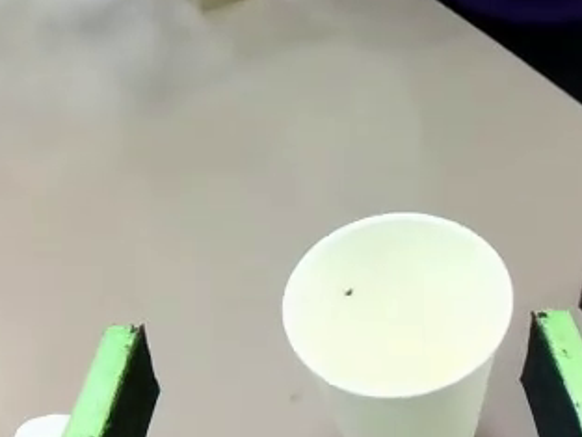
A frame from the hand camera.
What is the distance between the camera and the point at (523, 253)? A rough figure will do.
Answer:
~46 centimetres.
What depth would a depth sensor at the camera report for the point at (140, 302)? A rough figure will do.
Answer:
~50 centimetres.
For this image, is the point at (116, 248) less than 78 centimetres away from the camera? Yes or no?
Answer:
Yes.
